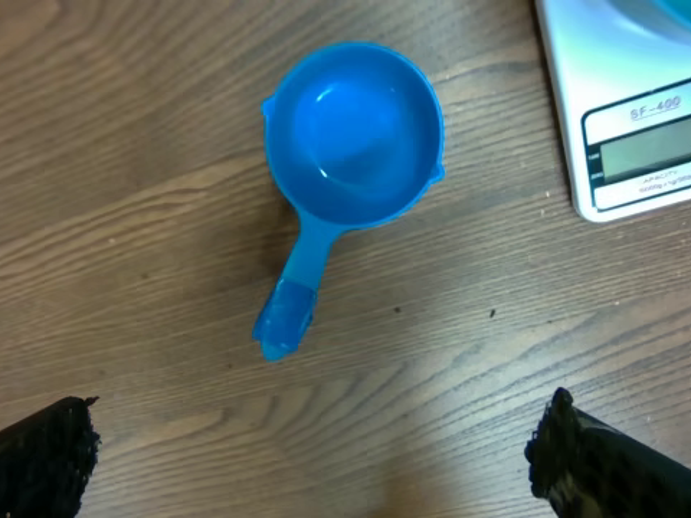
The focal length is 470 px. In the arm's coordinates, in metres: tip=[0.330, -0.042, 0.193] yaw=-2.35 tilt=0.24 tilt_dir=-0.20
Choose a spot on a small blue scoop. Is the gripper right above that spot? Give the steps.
Small blue scoop: pixel (351, 112)
Where the gripper would land: (364, 235)
Offset right in the picture ≈ -0.009 m
Offset up in the picture ≈ 0.071 m
Picture right, in the arm's axes = (cos(yaw), sin(yaw)) = (cos(-2.35), sin(-2.35)) = (-0.703, -0.711)
Picture up, in the arm's axes = (-sin(yaw), cos(yaw)) = (0.711, -0.703)
Move = offset right × picture right + offset up × picture up = -0.009 × (-0.703, -0.711) + 0.071 × (0.711, -0.703) = (0.057, -0.044) m
Goal = tip + move = (0.330, -0.042) + (0.057, -0.044) = (0.387, -0.086) m
Length of the move = √(0.057² + (-0.044)²) = 0.072 m
Lined up (within 0.02 m)? 0.072 ≥ 0.02, so no
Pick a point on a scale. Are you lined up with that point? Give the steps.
Scale: pixel (671, 102)
Where the gripper would land: (364, 235)
Offset right in the picture ≈ 0.148 m
Offset up in the picture ≈ 0.078 m
Picture right, in the arm's axes = (cos(yaw), sin(yaw)) = (cos(-2.35), sin(-2.35)) = (-0.703, -0.711)
Picture up, in the arm's axes = (-sin(yaw), cos(yaw)) = (0.711, -0.703)
Move = offset right × picture right + offset up × picture up = 0.148 × (-0.703, -0.711) + 0.078 × (0.711, -0.703) = (-0.049, -0.160) m
Goal = tip + move = (0.330, -0.042) + (-0.049, -0.160) = (0.281, -0.202) m
Length of the move = √((-0.049)² + (-0.160)²) = 0.167 m
Lined up (within 0.02 m)? 0.167 ≥ 0.02, so no
